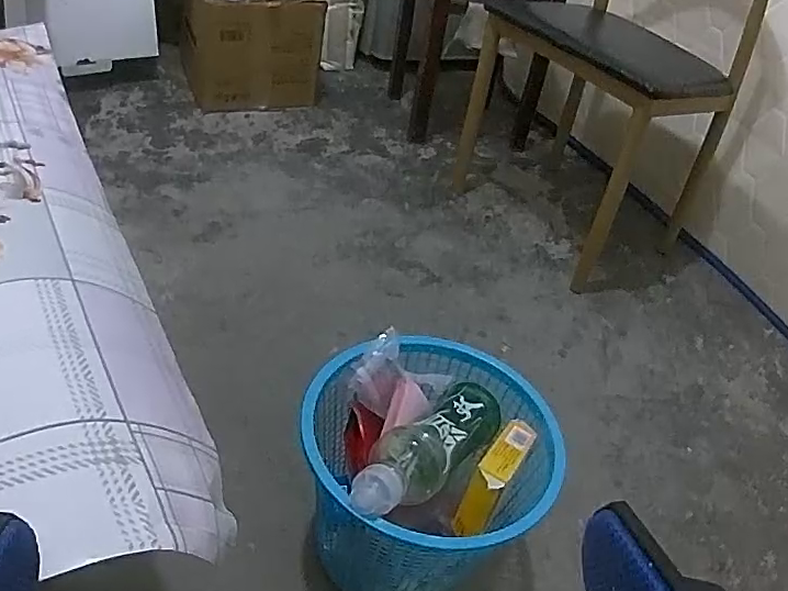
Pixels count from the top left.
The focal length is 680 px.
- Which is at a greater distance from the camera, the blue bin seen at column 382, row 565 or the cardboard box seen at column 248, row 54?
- The cardboard box is farther.
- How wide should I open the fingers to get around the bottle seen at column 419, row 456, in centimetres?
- Around 6.0 cm, I'd say.
